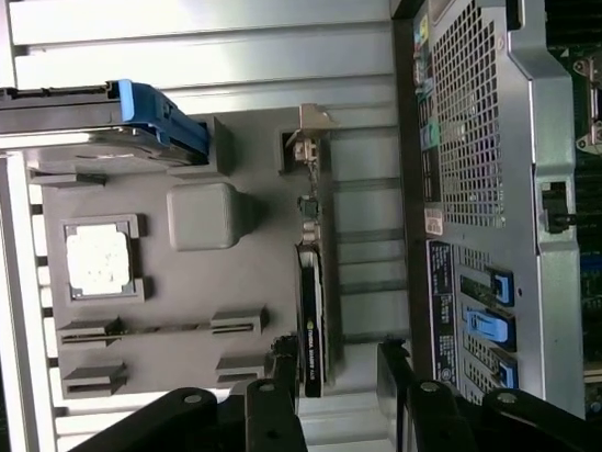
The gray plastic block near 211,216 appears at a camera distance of 18.5 centimetres.
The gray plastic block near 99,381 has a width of 2.2 centimetres.
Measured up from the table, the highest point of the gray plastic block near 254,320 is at 3.2 centimetres.
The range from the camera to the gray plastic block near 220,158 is 29.6 centimetres.
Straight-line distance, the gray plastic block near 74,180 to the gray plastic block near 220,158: 9.7 centimetres.
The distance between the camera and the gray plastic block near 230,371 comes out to 31.1 centimetres.
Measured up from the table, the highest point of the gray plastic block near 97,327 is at 3.3 centimetres.
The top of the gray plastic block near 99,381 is 3.1 centimetres above the table.
